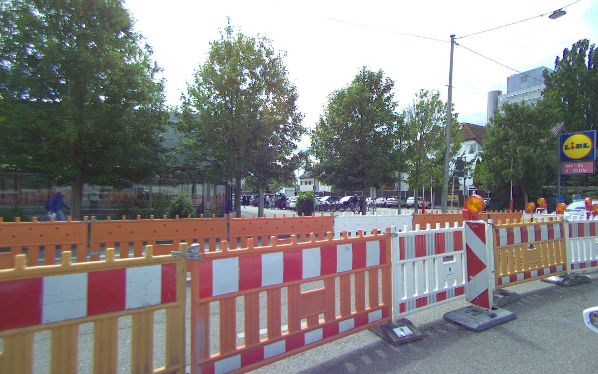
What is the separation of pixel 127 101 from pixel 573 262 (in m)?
13.7

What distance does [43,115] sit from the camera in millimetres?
10279

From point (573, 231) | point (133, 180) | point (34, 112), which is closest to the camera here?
point (573, 231)

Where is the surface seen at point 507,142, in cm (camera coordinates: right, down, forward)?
(1913, -415, 2840)

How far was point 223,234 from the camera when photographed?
571 cm

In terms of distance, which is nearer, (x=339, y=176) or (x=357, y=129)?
(x=339, y=176)

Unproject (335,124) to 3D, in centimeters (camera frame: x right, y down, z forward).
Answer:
(186, -340, 1684)

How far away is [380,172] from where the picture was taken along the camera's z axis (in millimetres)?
17737

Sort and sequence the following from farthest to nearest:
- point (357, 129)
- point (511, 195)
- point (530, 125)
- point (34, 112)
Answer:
1. point (511, 195)
2. point (530, 125)
3. point (357, 129)
4. point (34, 112)

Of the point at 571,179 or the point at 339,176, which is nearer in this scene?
the point at 339,176

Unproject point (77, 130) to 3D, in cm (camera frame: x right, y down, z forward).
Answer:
(-797, -200, 1092)

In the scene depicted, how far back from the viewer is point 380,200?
4521cm

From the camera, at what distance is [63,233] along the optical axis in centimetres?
470

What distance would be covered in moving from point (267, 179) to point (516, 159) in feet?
79.1

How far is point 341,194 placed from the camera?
60.8m

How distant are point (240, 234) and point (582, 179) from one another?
43.3 meters

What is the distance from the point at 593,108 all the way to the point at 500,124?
3901cm

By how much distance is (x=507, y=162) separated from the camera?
100ft

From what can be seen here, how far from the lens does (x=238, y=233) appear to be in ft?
18.9

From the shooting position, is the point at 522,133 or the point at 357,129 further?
the point at 522,133

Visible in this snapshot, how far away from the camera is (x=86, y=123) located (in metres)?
9.75

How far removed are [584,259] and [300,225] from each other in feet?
17.9

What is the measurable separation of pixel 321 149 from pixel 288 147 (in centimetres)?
460
